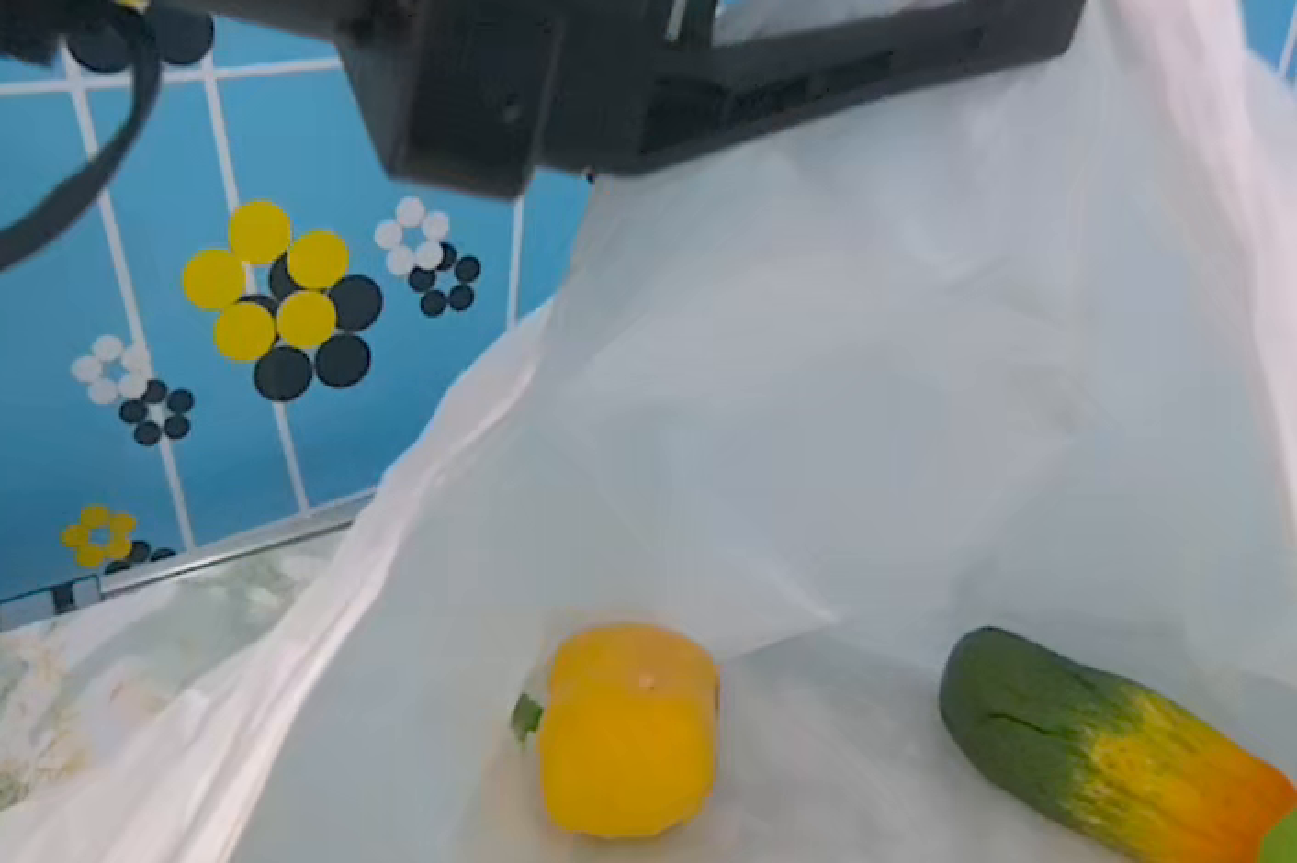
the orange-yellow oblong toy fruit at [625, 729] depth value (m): 0.393
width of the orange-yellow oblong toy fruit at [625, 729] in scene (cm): 6.1
